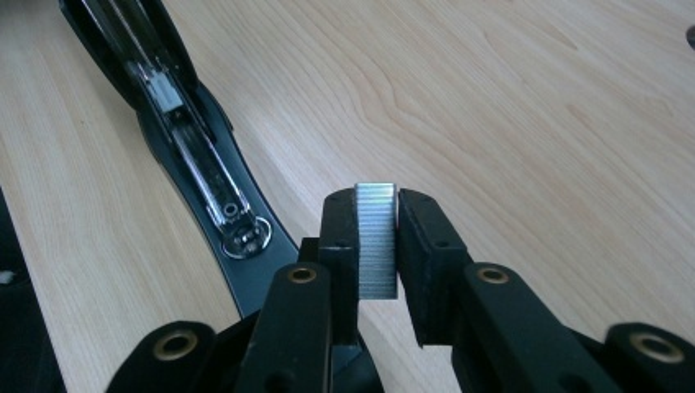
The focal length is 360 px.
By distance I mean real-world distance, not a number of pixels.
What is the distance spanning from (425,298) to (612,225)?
0.208 m

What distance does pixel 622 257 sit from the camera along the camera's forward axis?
212 millimetres

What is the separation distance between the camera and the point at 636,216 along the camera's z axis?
8.81 inches

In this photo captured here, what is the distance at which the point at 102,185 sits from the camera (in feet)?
0.748

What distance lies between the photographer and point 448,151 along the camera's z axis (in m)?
0.243

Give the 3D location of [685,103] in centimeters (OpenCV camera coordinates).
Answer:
(25.4, -6.9, 26.5)

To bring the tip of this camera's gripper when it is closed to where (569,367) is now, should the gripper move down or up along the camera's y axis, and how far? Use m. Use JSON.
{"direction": "down", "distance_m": 0.017}

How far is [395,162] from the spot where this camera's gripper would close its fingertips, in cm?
13.2

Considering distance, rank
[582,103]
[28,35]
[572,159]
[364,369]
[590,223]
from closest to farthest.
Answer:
[364,369] → [590,223] → [572,159] → [582,103] → [28,35]

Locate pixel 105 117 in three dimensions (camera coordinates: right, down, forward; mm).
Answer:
(-172, -56, 252)

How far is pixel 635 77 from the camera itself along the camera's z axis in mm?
276

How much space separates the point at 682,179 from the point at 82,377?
1.240ft

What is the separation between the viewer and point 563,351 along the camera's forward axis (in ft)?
0.166

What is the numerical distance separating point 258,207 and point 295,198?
29 mm

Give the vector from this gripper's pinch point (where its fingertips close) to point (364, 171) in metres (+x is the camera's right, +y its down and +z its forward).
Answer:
(0.003, -0.023, 0.123)

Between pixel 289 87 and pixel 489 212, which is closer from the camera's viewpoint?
pixel 489 212

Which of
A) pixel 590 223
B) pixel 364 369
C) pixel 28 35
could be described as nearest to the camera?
pixel 364 369

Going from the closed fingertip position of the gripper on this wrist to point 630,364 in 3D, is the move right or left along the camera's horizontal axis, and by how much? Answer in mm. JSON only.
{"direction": "right", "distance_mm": 34}

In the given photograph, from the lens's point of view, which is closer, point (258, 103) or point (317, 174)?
point (317, 174)

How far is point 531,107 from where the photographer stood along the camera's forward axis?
261 millimetres

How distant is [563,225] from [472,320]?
19.3 cm

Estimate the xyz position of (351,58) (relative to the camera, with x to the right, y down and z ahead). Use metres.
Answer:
(0.004, -0.109, 0.280)

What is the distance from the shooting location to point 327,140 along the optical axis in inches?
9.69

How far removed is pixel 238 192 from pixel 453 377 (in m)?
0.150

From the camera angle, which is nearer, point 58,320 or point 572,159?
point 58,320

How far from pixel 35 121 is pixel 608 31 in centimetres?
45.1

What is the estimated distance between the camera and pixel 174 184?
9.02 inches
